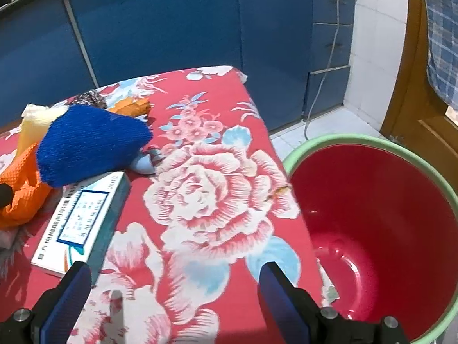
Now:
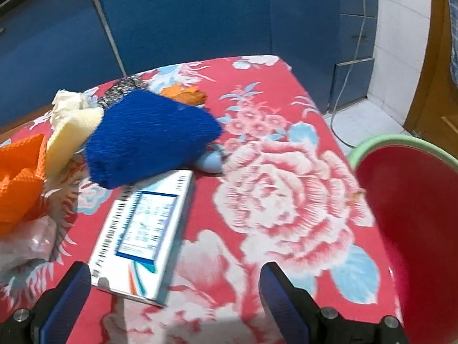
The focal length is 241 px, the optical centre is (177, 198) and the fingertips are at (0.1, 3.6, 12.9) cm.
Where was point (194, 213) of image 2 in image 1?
[126, 209]
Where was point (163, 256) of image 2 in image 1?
[91, 241]
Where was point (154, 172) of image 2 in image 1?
[92, 173]
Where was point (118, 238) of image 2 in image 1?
[60, 228]
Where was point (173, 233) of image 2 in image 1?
[101, 223]
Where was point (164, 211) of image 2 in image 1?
[97, 206]
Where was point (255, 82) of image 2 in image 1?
[203, 91]
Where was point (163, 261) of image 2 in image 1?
[90, 245]
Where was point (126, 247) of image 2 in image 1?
[65, 234]
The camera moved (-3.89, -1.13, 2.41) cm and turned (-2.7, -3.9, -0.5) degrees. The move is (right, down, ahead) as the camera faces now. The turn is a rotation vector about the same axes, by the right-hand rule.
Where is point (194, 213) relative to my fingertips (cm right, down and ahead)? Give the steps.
In image 1: (126, 209)
Lens distortion: small
With the camera's turn undone = (126, 209) rotated by (2.7, 3.9, 0.5) degrees = (143, 197)
Shift in x = 143 - 194 = -51 px
Pixels from centre = 143 - 177 = -34 px
Depth = (focal length * move right - pixels from centre * move ahead) / shift = (241 * (-3.89) - (-34) * 2.41) / (-51) = (-937.49 - (-81.94)) / (-51) = -855.55 / (-51) = 16.8 cm
Right of the camera = (x - centre x) * depth / focal length = (194 - 177) * 16.8 / 241 = 1.2 cm
Down from the camera = (y - centre y) * depth / focal length = (213 - 198) * 16.8 / 241 = 1.0 cm
From the fingertips = (right, down, depth) - fingertips = (1.2, 1.0, 16.8) - (0.1, 3.6, 12.9) = (1.1, -2.6, 3.9) cm
Between the fingers? no
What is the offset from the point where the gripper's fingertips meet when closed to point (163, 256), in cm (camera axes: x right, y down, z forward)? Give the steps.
In image 1: (91, 241)
Lens distortion: too large to triangulate
Estimated depth ≈ 13.0 cm
Right of the camera = (x - centre x) * depth / focal length = (163 - 177) * 13.0 / 241 = -0.8 cm
Down from the camera = (y - centre y) * depth / focal length = (256 - 198) * 13.0 / 241 = 3.1 cm
From the fingertips = (right, down, depth) - fingertips = (-0.8, 3.1, 13.0) - (0.1, 3.6, 12.9) = (-0.9, -0.5, 0.1) cm
Between the fingers? yes
